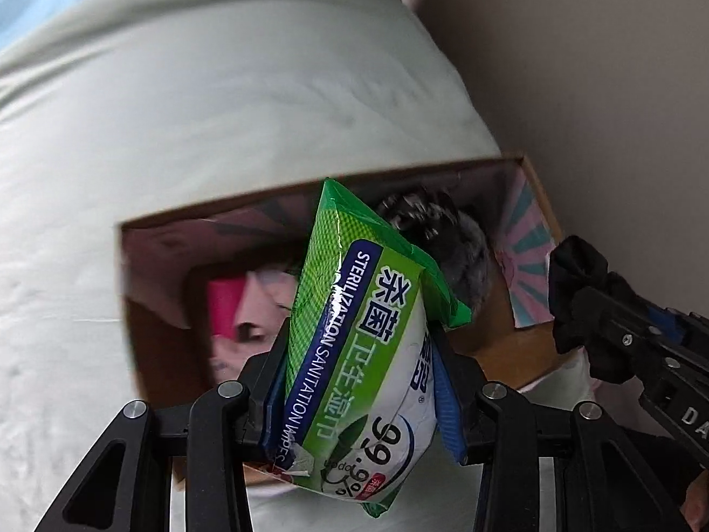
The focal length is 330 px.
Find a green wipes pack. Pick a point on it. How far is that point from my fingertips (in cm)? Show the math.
Where the fingertips would meet: at (361, 343), depth: about 13.1 cm
Green wipes pack: at (358, 414), depth: about 8.6 cm
Ahead = object depth - fingertip depth = 8.6 - 13.1 = -4.5 cm
Right of the fingertips: about -0.1 cm
Down from the fingertips: about 0.9 cm
Straight-line distance = sqrt(ahead^2 + right^2 + down^2) = sqrt((-4.5)^2 + (-0.1)^2 + 0.9^2) = 4.6 cm
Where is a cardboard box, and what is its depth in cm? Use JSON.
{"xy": [245, 231], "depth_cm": 22.9}
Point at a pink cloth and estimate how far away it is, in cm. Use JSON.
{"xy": [266, 301], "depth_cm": 21.2}
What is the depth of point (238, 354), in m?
0.199
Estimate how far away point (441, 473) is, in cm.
28.1
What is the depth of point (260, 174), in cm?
33.3
